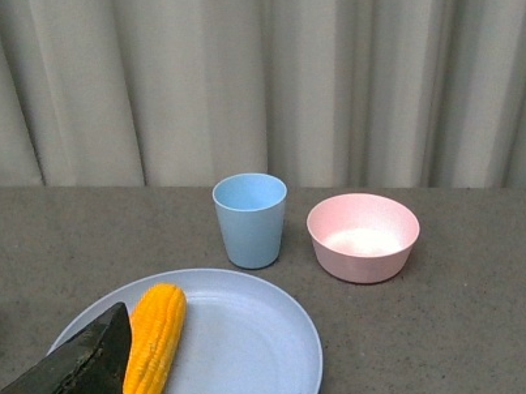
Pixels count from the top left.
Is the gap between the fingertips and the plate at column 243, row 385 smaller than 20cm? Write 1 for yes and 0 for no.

0

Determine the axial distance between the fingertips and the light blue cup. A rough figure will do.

That'd be 36cm.

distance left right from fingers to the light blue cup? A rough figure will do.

Just about 6cm to the left.

